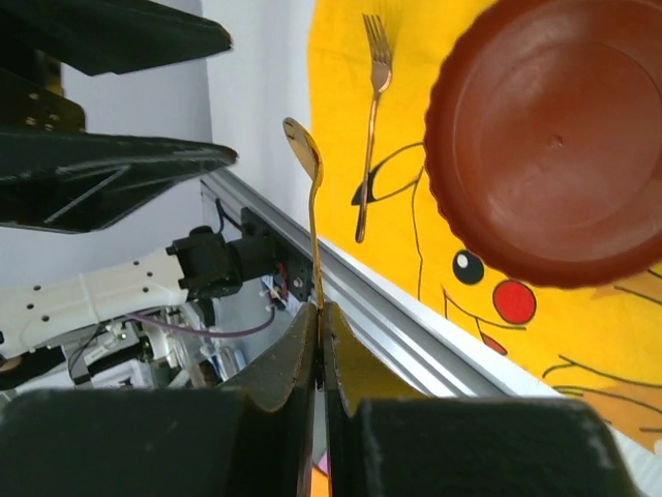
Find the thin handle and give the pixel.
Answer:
[316,249]

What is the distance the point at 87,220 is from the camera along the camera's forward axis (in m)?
0.176

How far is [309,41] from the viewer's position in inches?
16.03

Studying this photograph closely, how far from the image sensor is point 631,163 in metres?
0.211

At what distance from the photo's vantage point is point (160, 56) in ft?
0.558

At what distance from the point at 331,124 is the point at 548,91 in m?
0.224

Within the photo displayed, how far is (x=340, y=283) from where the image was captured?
0.488 meters

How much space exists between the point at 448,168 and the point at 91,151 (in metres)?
0.239

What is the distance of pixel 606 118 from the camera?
0.216 metres

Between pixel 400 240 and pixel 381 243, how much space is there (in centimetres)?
2.9

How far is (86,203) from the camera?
0.168m

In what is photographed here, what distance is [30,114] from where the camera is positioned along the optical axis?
162 millimetres

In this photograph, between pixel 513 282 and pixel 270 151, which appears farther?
pixel 270 151

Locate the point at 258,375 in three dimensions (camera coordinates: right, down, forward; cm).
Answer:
(-1.5, 2.5, 8.1)

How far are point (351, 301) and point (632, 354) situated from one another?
0.287 meters

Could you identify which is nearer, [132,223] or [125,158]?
[125,158]

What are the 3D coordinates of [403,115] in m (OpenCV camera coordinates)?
(0.060, -0.113, 0.334)
